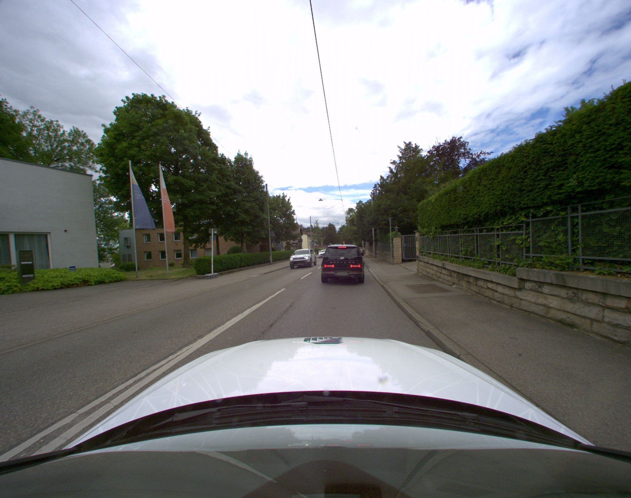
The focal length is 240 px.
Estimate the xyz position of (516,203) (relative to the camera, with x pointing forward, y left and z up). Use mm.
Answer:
(4555, -3787, 838)

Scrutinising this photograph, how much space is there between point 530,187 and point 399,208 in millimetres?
15817

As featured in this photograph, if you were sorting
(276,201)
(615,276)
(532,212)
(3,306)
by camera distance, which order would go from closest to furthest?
1. (615,276)
2. (532,212)
3. (3,306)
4. (276,201)

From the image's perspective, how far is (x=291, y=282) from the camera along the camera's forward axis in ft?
35.8

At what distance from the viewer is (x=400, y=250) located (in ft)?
58.2

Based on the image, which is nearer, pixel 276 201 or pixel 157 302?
pixel 157 302

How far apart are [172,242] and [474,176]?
44.4m

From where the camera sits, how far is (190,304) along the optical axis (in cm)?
743

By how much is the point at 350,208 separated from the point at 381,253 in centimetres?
5559

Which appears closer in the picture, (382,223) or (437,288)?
(437,288)

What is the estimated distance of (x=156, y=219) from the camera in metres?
19.2

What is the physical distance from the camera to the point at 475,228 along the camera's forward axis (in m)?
6.13

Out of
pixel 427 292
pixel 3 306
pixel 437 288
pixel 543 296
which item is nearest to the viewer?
pixel 543 296

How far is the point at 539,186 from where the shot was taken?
398 cm

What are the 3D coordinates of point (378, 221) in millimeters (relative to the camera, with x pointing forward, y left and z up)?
(21305, -5254, 2366)

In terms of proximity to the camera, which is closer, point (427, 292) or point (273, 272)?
point (427, 292)

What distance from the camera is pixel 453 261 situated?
24.3 feet

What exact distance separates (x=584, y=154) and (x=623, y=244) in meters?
1.29

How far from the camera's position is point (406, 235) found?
17.8m

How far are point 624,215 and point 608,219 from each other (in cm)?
18

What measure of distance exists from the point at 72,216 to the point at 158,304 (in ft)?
49.6

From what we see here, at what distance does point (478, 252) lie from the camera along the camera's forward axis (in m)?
6.14

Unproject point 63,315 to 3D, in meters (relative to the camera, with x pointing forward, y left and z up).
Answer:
(6.92, 7.50, -1.95)
